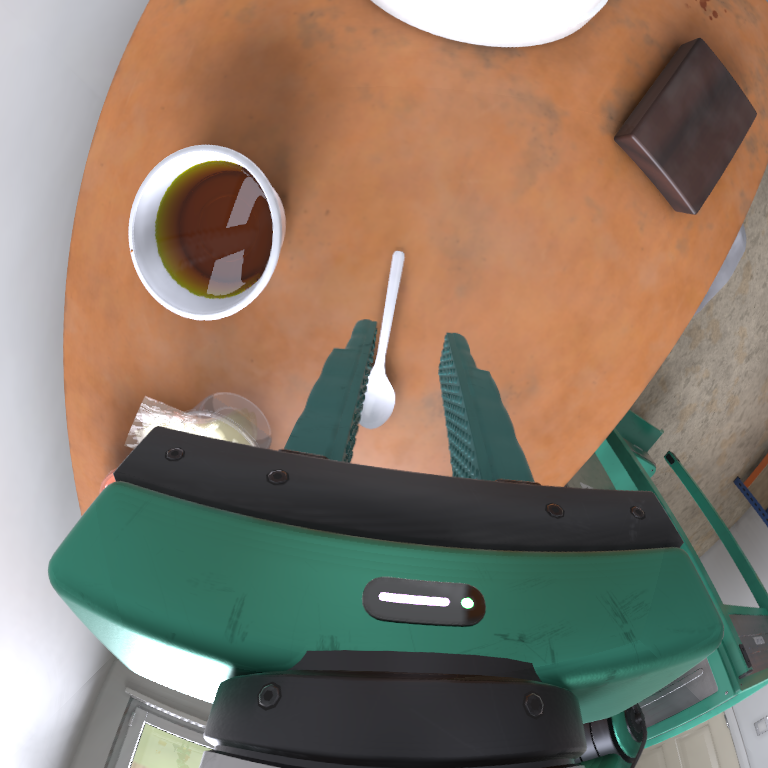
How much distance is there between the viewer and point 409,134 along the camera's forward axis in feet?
0.743

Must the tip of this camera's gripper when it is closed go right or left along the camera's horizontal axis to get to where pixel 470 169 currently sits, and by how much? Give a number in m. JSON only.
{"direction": "right", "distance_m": 0.048}

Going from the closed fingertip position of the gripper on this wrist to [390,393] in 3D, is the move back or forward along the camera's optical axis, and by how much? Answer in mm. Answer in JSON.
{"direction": "forward", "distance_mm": 111}

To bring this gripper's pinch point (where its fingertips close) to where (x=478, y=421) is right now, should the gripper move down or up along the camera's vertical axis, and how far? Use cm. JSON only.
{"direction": "down", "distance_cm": 3.3}

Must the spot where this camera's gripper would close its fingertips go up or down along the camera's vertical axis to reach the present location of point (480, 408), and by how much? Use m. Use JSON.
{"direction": "down", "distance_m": 0.029}

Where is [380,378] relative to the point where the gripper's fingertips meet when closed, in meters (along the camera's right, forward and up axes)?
(-0.016, 0.103, -0.016)

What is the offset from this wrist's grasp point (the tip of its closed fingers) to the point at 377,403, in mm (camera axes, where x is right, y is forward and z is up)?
(-19, 120, -37)

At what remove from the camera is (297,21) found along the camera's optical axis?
0.601ft

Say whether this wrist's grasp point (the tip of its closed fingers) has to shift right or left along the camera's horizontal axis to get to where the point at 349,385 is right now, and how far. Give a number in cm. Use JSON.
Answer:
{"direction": "left", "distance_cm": 2.6}

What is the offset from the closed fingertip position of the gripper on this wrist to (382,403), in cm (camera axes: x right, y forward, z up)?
(-1.5, 11.9, -3.7)

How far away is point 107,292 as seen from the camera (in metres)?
0.291

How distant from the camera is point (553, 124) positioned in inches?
8.36

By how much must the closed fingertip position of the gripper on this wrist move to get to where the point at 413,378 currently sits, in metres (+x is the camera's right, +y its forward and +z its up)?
(0.011, 0.109, -0.016)

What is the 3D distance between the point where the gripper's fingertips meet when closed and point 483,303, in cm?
10.7

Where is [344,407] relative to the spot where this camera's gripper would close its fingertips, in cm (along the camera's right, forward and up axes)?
(-2.6, -8.7, -2.8)

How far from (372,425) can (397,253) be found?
148 mm

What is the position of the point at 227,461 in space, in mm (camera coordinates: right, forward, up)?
(-33, 74, -16)

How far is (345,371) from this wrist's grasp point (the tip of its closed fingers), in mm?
73
